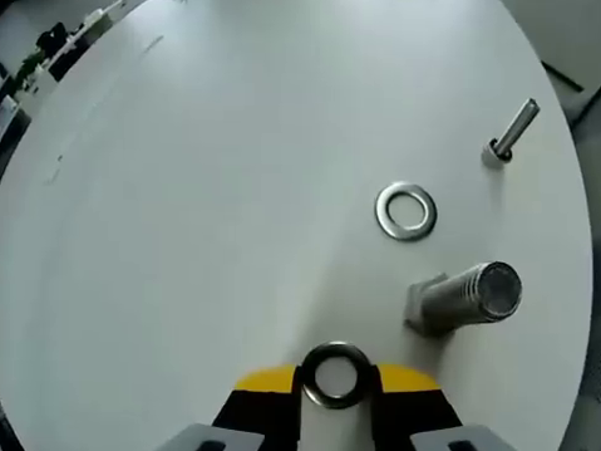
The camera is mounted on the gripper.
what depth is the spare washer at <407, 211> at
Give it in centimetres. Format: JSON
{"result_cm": 14.7}
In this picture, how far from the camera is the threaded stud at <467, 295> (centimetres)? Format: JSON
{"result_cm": 7.0}
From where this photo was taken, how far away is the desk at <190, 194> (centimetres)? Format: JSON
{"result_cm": 17.7}
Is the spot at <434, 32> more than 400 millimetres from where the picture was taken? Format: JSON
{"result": false}
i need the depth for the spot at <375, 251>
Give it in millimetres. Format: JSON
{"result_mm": 142}
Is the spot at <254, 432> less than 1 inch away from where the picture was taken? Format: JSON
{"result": false}
